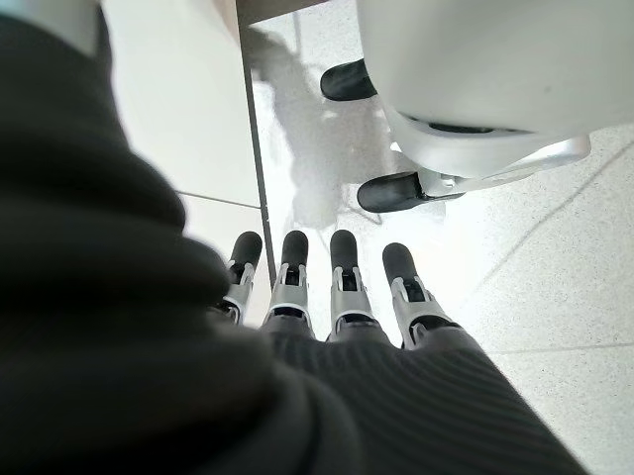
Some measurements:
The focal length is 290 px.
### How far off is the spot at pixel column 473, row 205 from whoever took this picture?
0.504 m

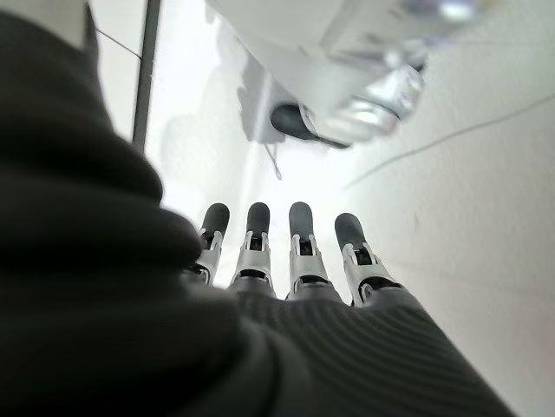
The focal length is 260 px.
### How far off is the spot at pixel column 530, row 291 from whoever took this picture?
0.528 m

